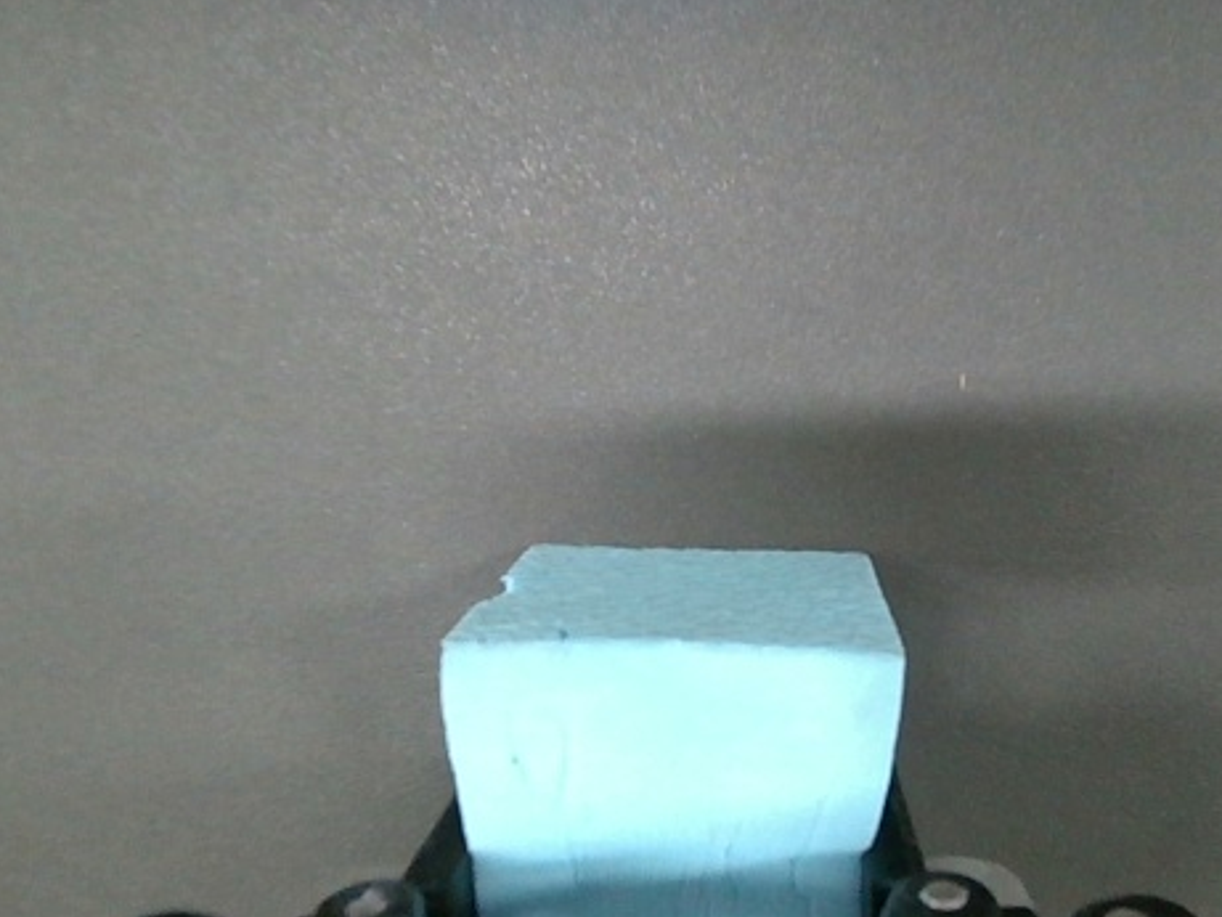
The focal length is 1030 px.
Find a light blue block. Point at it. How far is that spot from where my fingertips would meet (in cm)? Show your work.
Where the fingertips would meet: at (686, 855), depth ≈ 16.4 cm
Light blue block: at (674, 719), depth ≈ 12.5 cm
Ahead = object depth − fingertip depth = 12.5 − 16.4 = -3.9 cm
Right of the fingertips ≈ 0.1 cm
Down from the fingertips ≈ -3.2 cm
Total distance = √(ahead² + right² + down²) = √((-3.9)² + 0.1² + (-3.2)²) = 5.0 cm
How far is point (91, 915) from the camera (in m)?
0.189
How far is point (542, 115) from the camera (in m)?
0.171
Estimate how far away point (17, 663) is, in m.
0.184
